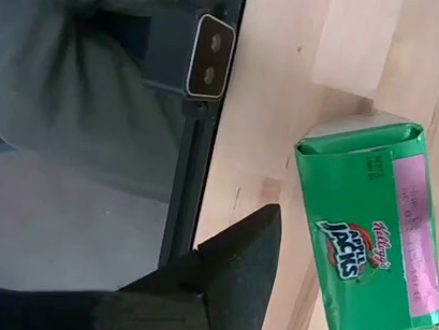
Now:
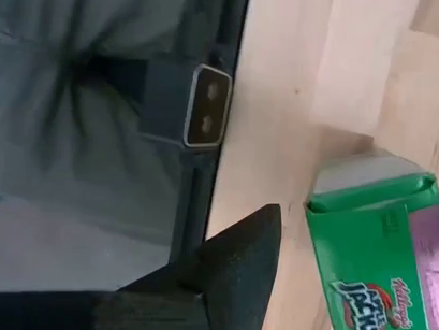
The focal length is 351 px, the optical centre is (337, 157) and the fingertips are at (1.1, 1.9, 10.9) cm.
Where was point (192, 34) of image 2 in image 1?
out of view
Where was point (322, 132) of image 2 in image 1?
[323, 93]
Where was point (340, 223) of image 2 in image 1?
[328, 165]
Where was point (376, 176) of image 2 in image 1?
[366, 126]
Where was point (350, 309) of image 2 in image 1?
[332, 247]
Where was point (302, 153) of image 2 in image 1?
[302, 112]
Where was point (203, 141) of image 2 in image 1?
[205, 92]
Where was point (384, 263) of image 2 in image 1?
[367, 205]
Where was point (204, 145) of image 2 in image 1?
[206, 96]
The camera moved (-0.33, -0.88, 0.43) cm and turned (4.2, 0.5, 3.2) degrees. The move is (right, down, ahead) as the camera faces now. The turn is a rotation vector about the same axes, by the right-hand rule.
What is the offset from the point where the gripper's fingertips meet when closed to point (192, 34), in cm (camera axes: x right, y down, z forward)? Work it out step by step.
In image 1: out of view, so can't triangulate
Estimated depth ~ 19.0 cm
Right of the camera = (x - centre x) * depth / focal length = (192 - 337) * 19.0 / 351 = -7.8 cm
Down from the camera = (y - centre y) * depth / focal length = (34 - 157) * 19.0 / 351 = -6.7 cm
Offset = (right, down, depth) - fingertips = (-7.8, -6.7, 19.0) - (1.1, 1.9, 10.9) = (-8.9, -8.6, 8.1) cm
Between the fingers? no
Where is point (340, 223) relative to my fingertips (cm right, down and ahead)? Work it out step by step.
In image 1: (328, 165)
Lens distortion: small
With the camera's turn undone = (328, 165) rotated by (-4.2, -0.5, -3.2) degrees = (326, 191)
Disparity in y = 191 - 223 = -32 px
Pixels from centre = 191 - 157 = 34 px
Depth = (focal length * move down - pixels from centre * move ahead) / disparity = (351 * (-0.88) - 34 * 0.43) / (-32) = (-308.88 - 14.62) / (-32) = -323.5 / (-32) = 10.1 cm
Right of the camera = (x - centre x) * depth / focal length = (340 - 337) * 10.1 / 351 = 0.1 cm
Down from the camera = (y - centre y) * depth / focal length = (223 - 157) * 10.1 / 351 = 1.9 cm
Offset = (right, down, depth) - fingertips = (0.1, 1.9, 10.1) - (1.1, 1.9, 10.9) = (-1.0, 0.0, -0.8) cm
Between the fingers? yes
